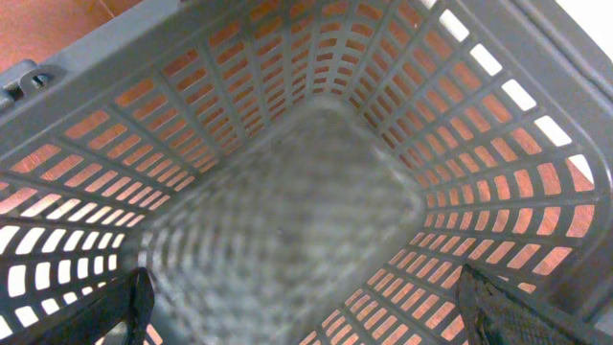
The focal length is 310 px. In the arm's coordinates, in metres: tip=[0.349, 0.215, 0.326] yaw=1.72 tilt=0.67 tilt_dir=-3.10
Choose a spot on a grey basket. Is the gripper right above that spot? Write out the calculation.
Grey basket: pixel (201, 167)
Going straight down, the gripper lands at: (285, 250)
Error right in the image ≈ -0.105 m
Error up in the image ≈ 0.098 m
Image right, in the arm's axes = (cos(yaw), sin(yaw)) = (cos(1.72), sin(1.72)) = (-0.149, 0.989)
Image up, in the arm's axes = (-sin(yaw), cos(yaw)) = (-0.989, -0.149)
Move = error right × image right + error up × image up = -0.105 × (-0.149, 0.989) + 0.098 × (-0.989, -0.149) = (-0.081, -0.118) m
Goal = tip + move = (0.349, 0.215) + (-0.081, -0.118) = (0.268, 0.097) m
Length of the move = √((-0.081)² + (-0.118)²) = 0.143 m
Lined up (within 0.02 m)? 0.143 ≥ 0.02, so no
